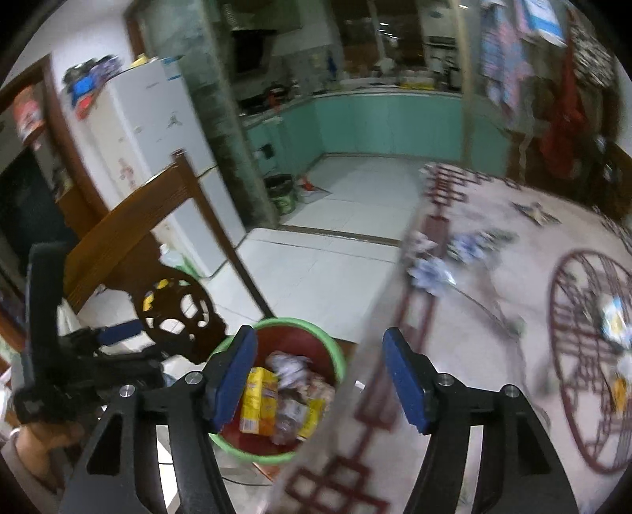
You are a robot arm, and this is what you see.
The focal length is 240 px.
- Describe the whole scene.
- A gripper with blue-tipped fingers is in a home, beside a table with a floral and lattice pattern. Below it is a green-rimmed bin holding packaging, next to a wooden chair. A white fridge and a kitchen with teal cabinets are in the background.
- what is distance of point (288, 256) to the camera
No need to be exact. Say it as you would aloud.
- One hundred fifty-three centimetres
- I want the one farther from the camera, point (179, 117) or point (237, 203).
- Point (237, 203)
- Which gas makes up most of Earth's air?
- Nitrogen
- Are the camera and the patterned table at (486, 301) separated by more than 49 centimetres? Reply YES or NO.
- NO
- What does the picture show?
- A black gripper with blue tips reaches over a bin of packaging between a wooden chair and a patterned table, with a kitchen behind.
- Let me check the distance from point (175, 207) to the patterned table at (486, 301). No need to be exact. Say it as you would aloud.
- Fifty-three centimetres
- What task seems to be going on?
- Possibly putting trash in a bin
